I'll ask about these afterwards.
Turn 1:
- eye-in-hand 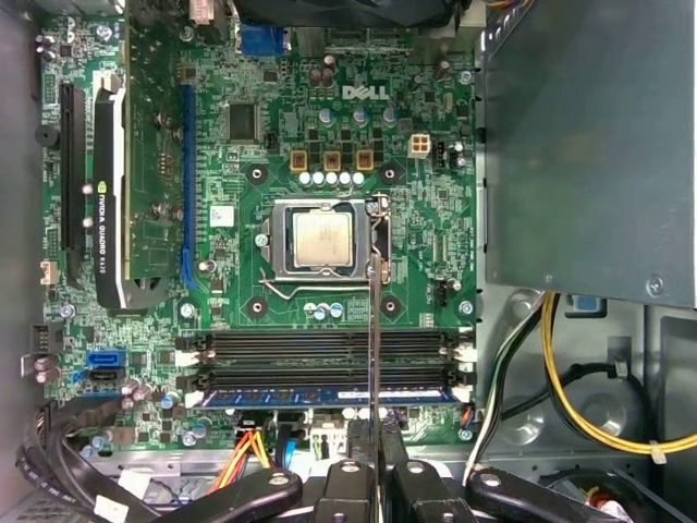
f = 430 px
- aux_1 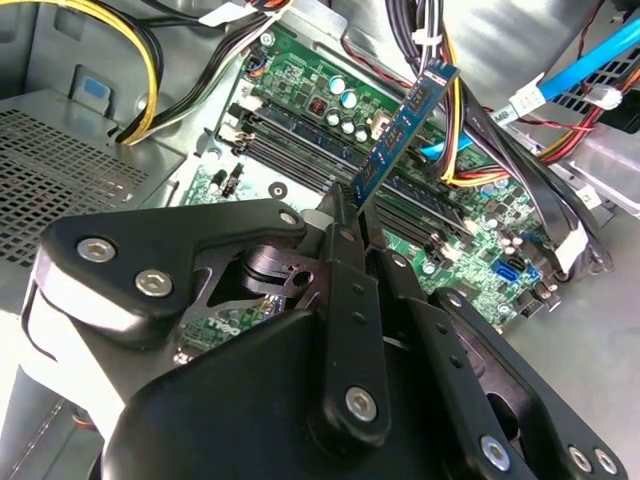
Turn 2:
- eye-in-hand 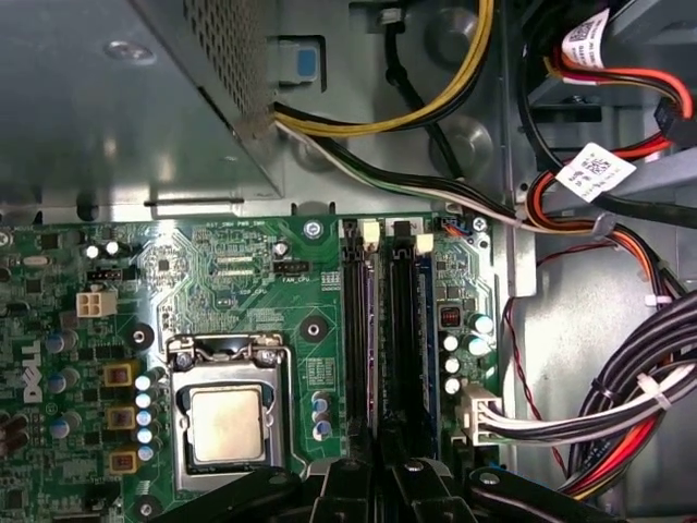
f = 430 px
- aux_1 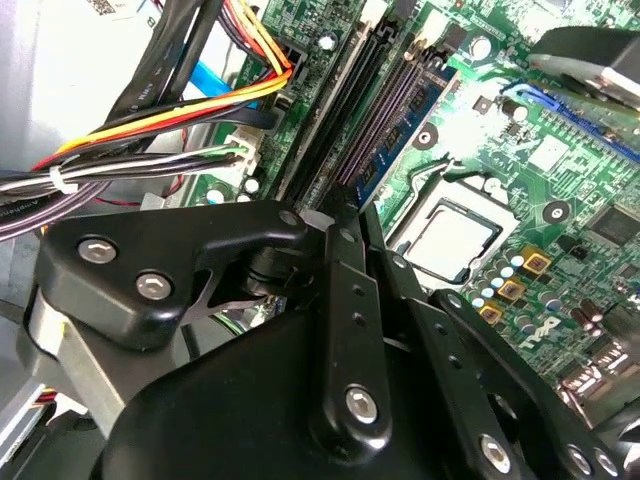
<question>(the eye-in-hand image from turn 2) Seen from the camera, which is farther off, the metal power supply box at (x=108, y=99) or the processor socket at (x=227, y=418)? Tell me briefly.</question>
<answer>Probably the processor socket.</answer>
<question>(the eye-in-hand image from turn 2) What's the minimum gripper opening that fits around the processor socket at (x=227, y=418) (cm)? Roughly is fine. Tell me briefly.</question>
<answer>My estimate is 3cm.</answer>
